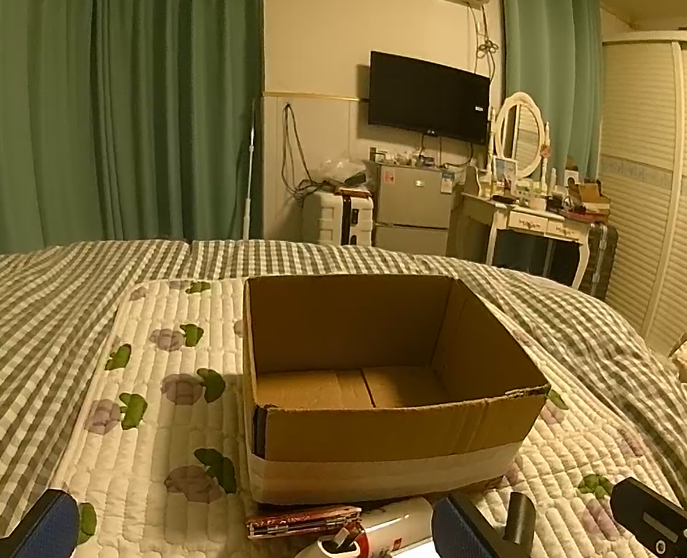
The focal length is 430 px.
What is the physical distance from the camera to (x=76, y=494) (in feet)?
0.738

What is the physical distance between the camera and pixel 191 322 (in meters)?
0.497

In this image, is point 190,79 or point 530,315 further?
point 190,79

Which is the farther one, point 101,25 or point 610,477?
point 101,25

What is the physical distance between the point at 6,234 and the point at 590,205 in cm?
288.2

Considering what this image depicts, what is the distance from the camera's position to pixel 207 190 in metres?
2.287

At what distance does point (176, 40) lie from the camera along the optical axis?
6.618 ft

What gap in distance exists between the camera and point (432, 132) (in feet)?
7.736

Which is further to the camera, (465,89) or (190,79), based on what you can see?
(465,89)

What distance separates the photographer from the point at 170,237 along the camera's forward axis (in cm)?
227.4

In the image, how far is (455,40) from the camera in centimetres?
225.8

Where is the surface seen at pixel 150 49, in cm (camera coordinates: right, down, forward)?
(-97.0, -135.4, 199.7)

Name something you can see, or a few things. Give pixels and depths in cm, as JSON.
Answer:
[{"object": "flat red packet", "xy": [303, 521], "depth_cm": 22.8}, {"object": "red-and-white can", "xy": [394, 523], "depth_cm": 26.2}]

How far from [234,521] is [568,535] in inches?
10.71

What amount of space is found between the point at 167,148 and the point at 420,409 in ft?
7.550

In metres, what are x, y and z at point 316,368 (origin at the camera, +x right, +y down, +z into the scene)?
(-0.028, 0.094, 0.444)

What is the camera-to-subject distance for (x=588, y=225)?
7.427 feet

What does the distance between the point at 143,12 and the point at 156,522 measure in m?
2.562
